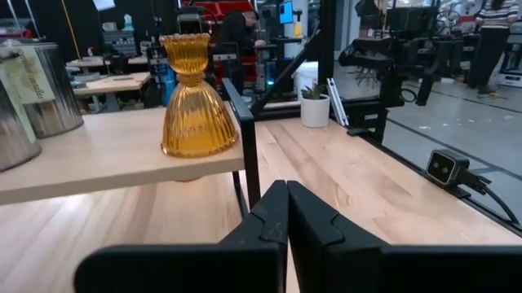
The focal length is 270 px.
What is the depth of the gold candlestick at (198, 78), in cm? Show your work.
Actual size ≈ 9.3 cm
Endpoints: (198, 34), (200, 156)
Size in the image = √((200 - 198)² + (156 - 34)²) = 122 px
Depth = focal length × actual size / size in the image = 270 × 9.3 / 122 = 20.6 cm
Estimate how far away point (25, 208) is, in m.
0.403
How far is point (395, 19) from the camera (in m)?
0.764
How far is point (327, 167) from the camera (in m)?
0.502
